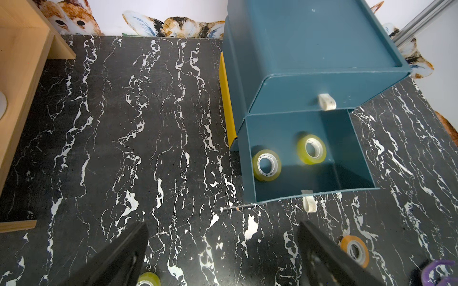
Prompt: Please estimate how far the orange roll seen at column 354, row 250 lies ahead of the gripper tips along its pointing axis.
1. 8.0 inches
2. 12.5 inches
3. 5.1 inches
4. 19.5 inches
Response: 3

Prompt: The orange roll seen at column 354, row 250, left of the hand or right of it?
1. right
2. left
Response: 1

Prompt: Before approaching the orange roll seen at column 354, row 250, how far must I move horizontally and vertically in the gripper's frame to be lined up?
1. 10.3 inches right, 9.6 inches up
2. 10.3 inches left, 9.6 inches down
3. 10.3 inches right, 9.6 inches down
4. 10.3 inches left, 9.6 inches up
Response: 3

